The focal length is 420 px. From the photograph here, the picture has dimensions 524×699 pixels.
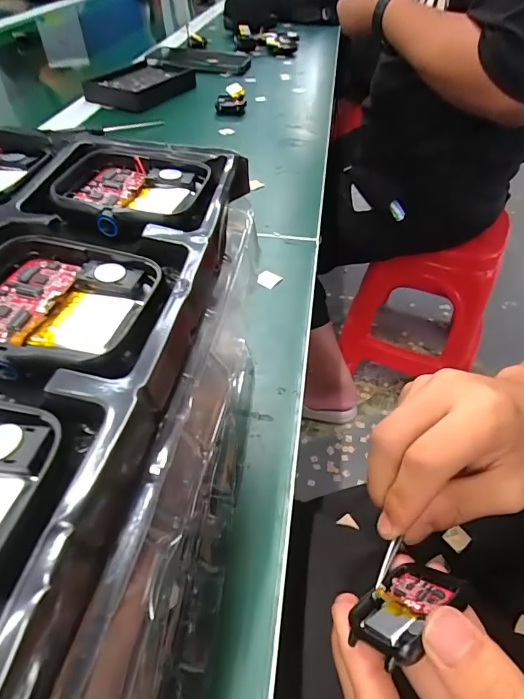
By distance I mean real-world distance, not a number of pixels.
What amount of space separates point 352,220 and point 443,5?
34.0 centimetres

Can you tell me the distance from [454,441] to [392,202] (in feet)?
2.192

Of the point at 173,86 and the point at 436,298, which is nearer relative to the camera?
the point at 173,86

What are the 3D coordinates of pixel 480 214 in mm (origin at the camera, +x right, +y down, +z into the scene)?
(422, -260, 805)

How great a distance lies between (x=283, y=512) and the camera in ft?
0.608

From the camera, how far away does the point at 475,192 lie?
76.5 cm

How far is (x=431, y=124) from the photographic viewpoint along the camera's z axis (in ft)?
2.254

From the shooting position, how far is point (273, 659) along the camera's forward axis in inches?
5.94

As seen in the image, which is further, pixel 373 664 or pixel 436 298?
pixel 436 298

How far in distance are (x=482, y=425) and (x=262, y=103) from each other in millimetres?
538

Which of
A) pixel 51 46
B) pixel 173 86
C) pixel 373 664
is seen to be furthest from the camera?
pixel 51 46

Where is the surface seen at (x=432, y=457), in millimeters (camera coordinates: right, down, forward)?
(76, 48, 187)

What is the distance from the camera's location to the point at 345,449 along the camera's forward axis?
100.8 centimetres

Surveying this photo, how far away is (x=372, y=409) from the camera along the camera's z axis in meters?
1.094

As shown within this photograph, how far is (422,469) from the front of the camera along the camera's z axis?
0.186 meters

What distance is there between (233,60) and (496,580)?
76.8 cm

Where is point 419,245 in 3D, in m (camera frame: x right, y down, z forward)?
(0.326, -0.214, 0.862)

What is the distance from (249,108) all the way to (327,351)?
597 millimetres

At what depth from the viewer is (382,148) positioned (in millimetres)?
745

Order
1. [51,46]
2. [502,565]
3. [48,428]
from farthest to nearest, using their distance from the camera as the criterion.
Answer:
1. [51,46]
2. [502,565]
3. [48,428]

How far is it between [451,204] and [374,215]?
139 millimetres

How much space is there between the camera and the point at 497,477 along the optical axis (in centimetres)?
20.8
